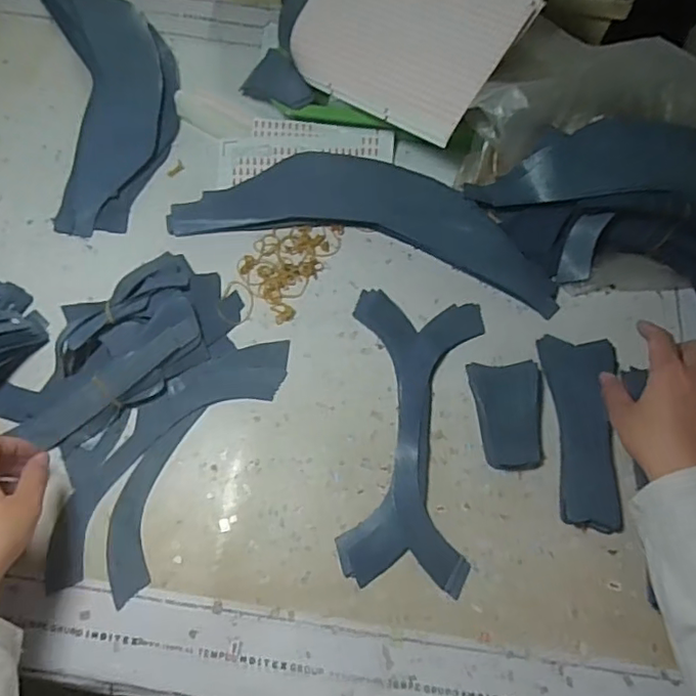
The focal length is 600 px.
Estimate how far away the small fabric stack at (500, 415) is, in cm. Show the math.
Opposite edges: (508, 365), (508, 470)
Physical size ≈ 9.0 cm
Size in pixels = 470 − 365 = 105 px
Distance = focal length × physical size ÷ size in pixels = 600 × 9.0 ÷ 105 = 51.4 cm
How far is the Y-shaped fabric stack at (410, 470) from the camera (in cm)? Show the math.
Opposite edges: (381, 290), (360, 588)
Physical size ≈ 25.4 cm
Size in pixels = √((381 − 360)² + (588 − 290)²) = 299 px
Distance = focal length × physical size ÷ size in pixels = 600 × 25.4 ÷ 299 = 51.0 cm
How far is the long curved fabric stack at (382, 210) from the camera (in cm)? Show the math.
Opposite edges: (172, 208), (555, 292)
Physical size ≈ 38.3 cm
Size in pixels = √((555 − 172)² + (292 − 208)²) = 392 px
Distance = focal length × physical size ÷ size in pixels = 600 × 38.3 ÷ 392 = 58.6 cm
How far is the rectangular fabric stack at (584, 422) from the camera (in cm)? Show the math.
Opposite edges: (576, 345), (602, 532)
Physical size ≈ 16.1 cm
Size in pixels = √((602 − 576)² + (532 − 345)²) = 189 px
Distance = focal length × physical size ÷ size in pixels = 600 × 16.1 ÷ 189 = 51.1 cm
